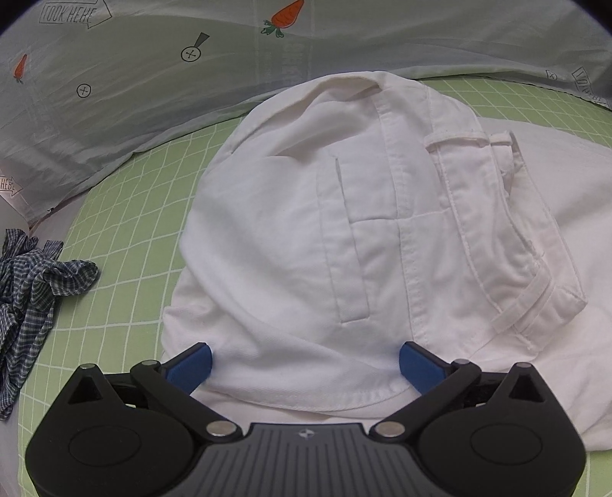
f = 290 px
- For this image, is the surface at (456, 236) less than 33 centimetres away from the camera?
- Yep.
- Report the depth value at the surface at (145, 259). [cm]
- 25.4 centimetres.
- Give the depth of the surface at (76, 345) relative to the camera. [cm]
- 22.7 centimetres.
